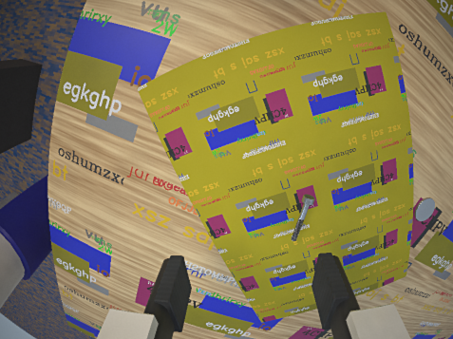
How far sideways must you move the gripper to be aligned with the bolt, in centimeters? Return JSON. Count right as positive.

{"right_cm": 3.4}

How far are the pincers' tips from the book, in centimeters? Return JSON.

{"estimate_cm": 7.4}

What is the remaining forward travel for the fingers to reach the bolt, in centimeters? Return JSON.

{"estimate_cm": 4.0}

